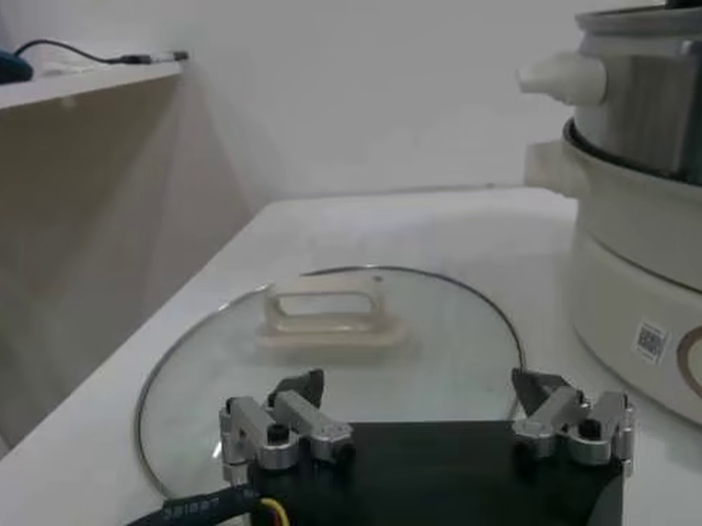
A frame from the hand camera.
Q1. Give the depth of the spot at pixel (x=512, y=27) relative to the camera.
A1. I'd say 56.3 centimeters.

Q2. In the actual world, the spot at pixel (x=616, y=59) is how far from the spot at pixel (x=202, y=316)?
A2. It comes to 39.1 centimeters.

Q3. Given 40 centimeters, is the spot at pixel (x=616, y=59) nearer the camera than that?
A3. Yes

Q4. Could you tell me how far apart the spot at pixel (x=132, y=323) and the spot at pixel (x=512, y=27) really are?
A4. Roughly 81.5 centimeters in a straight line.

